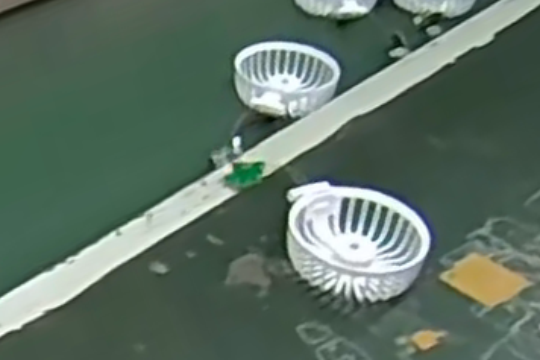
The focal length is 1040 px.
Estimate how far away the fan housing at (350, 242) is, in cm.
70.8
